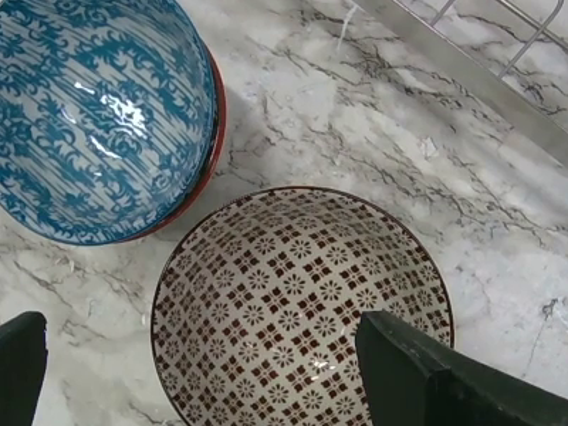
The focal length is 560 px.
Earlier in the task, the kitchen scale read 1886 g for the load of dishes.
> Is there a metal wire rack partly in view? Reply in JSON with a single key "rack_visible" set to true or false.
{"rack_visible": true}
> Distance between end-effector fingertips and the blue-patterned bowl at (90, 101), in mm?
176mm
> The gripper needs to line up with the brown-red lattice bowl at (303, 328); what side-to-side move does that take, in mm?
right by 44mm
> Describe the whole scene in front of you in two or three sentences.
Patterned bowls sit on a white and grey marble-look surface, with a blue floral one at the upper left and a cream one with a dark brown lattice pattern at the lower centre. Part of a metal wire rack shows at the upper right. Dark gripper fingers come in from the bottom corners, the right one overlapping the cream bowl.
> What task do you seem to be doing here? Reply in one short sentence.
I seem to be handling or moving patterned bowls on a marble-look surface.
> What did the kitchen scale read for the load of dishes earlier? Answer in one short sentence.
The kitchen scale read 1886 g.
